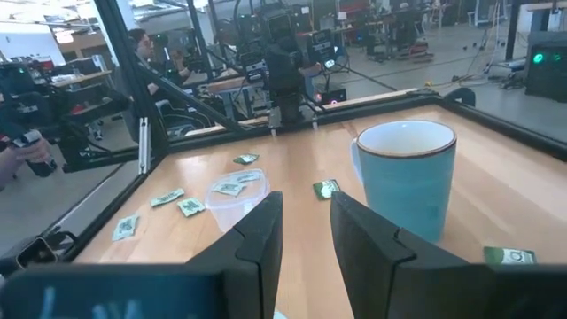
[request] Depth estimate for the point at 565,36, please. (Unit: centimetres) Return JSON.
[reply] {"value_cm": 273.5}
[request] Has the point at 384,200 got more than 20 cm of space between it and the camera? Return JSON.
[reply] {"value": true}
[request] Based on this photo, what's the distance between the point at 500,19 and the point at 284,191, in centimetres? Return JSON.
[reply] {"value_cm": 482.4}
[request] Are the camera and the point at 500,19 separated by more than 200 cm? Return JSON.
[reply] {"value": true}
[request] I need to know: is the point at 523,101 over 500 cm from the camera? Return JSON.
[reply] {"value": false}
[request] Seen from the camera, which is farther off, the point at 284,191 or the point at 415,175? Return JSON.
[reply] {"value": "point at 284,191"}
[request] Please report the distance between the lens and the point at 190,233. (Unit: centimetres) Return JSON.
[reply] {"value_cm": 41.3}
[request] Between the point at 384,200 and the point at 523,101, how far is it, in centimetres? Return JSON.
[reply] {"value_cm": 355.4}
